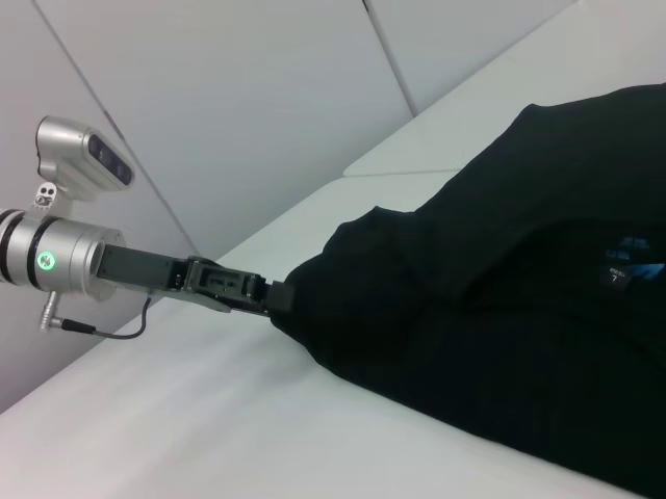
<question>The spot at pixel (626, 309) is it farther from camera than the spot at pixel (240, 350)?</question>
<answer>no</answer>
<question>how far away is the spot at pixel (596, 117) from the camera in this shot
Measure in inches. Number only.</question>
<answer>24.3</answer>
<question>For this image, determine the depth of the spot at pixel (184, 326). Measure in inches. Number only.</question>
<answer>26.3</answer>
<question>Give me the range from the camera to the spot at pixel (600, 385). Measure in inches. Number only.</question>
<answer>12.2</answer>
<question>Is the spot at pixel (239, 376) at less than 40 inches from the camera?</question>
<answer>yes</answer>
